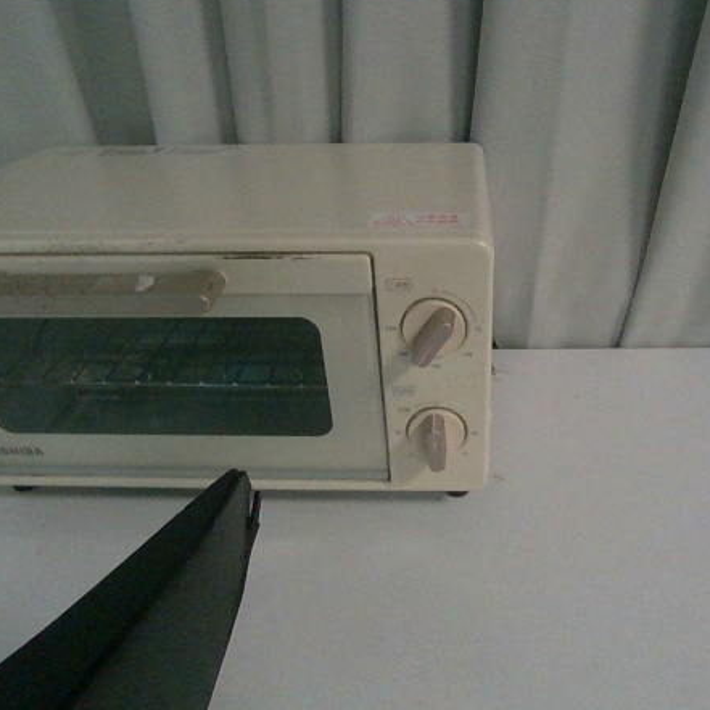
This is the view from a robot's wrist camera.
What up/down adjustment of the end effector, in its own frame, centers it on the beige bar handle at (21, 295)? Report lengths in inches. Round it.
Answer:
Move the gripper 3 in down.
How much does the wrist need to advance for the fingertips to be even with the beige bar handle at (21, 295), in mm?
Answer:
About 214 mm along the axis.
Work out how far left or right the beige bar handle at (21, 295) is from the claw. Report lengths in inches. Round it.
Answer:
Maybe 9 in to the left.
